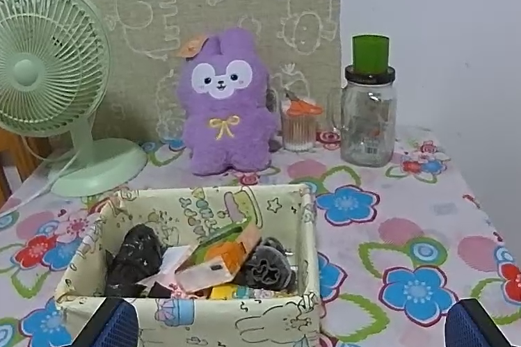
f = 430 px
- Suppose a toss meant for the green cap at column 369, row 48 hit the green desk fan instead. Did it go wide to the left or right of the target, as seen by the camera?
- Left.
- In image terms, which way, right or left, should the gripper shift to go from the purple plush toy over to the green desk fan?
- Left.
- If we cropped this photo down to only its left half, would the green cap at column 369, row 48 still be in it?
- No.
